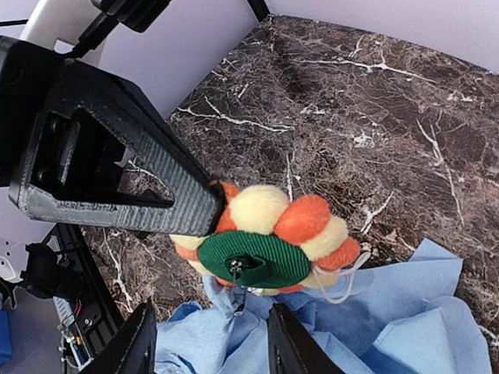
**Does the right side of the frame lie nearer to the light blue garment near (x=401, y=323) than the left side does?**
yes

**If the image were rotated by four quarter turns, would the light blue garment near (x=401, y=323) sit on the right or left?**
right

